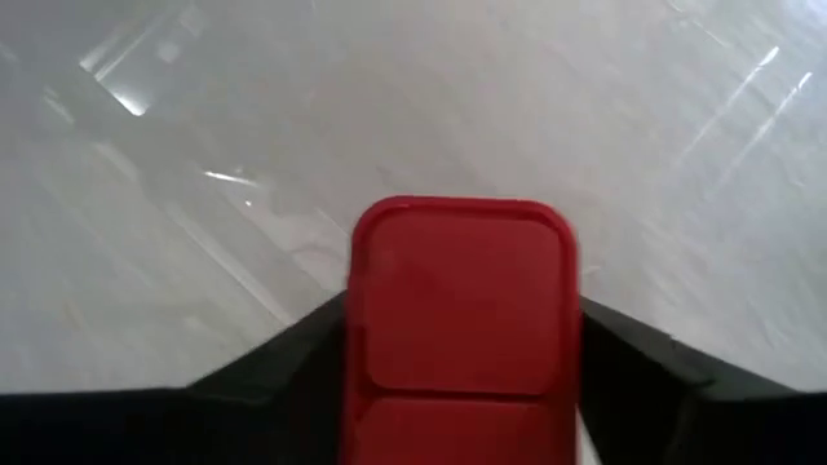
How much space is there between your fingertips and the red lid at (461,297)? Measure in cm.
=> 2.4 cm
